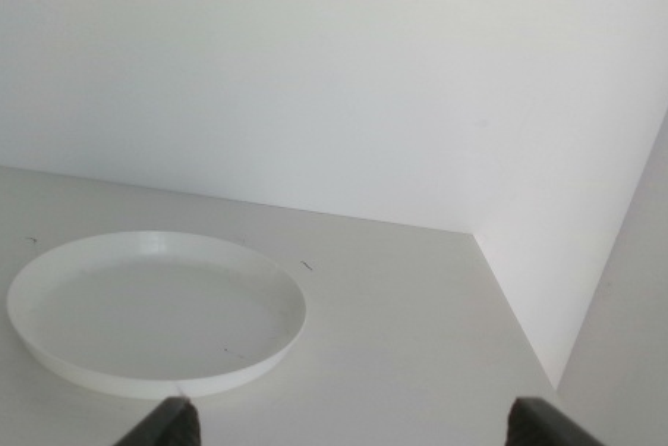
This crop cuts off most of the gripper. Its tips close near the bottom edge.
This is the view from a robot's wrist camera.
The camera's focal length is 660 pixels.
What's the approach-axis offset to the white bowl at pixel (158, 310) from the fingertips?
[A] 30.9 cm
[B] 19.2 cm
[A]

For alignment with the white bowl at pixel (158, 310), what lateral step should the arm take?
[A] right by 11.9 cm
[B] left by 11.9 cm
[B]

